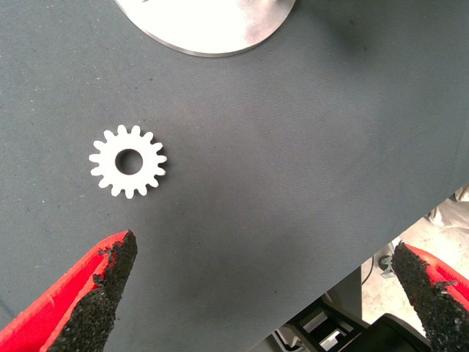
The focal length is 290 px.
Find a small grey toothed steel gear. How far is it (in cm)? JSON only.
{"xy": [126, 141], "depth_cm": 16.0}
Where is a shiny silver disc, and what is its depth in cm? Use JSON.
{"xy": [196, 27], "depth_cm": 18.1}
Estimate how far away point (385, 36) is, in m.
0.23
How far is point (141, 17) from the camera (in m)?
0.17
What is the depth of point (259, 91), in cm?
20.4
